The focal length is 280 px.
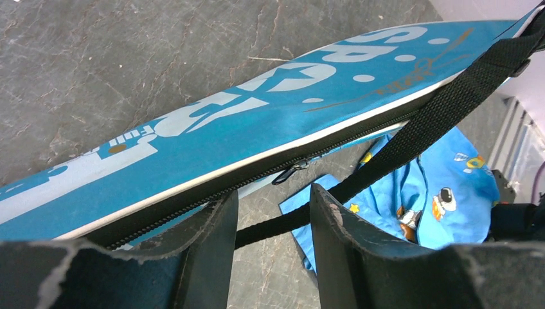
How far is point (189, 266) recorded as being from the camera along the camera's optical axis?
6.4 centimetres

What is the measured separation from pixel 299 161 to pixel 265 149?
0.02 m

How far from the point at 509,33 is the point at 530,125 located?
0.52 meters

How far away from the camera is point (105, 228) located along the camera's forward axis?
11.1cm

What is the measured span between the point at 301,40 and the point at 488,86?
0.881ft

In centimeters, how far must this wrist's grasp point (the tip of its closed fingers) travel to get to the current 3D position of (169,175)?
5.3

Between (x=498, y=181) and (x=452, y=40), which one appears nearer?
(x=452, y=40)

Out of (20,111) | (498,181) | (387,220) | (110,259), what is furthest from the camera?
(498,181)

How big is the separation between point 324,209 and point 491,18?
2.071 feet

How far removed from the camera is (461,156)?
44.5 cm

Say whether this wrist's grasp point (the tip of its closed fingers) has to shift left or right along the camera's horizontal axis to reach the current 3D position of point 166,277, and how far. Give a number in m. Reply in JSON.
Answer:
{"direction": "left", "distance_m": 0.018}

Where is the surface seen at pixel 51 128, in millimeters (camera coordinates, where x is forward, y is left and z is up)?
(240, 197, 24)

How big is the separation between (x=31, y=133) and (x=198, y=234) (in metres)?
0.24

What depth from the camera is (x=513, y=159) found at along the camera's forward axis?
549 mm

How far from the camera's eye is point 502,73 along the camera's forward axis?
0.499ft

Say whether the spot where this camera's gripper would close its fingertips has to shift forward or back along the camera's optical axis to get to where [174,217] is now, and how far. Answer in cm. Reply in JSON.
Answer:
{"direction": "back", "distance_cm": 2.6}

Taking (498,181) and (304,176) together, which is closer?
(304,176)

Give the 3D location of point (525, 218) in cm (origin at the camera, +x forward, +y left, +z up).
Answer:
(40.6, -36.7, -9.3)

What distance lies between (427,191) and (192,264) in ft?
1.26

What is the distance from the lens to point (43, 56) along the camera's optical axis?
24.7cm

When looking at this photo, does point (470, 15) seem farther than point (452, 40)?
Yes

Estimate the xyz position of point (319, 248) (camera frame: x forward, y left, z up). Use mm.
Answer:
(111, -17, -37)

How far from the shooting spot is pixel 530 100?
59.1cm

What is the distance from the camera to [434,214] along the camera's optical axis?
1.254 ft

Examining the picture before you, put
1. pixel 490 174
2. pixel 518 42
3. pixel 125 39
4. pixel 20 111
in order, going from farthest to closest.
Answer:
pixel 490 174, pixel 125 39, pixel 20 111, pixel 518 42

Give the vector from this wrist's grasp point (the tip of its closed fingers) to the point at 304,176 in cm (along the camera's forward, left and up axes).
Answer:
(19.1, -3.6, -0.7)

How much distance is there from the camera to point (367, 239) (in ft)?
0.25
